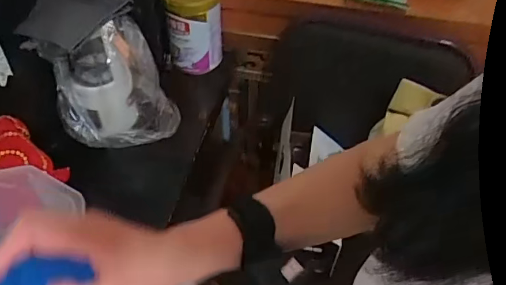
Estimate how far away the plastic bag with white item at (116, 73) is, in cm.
91.4
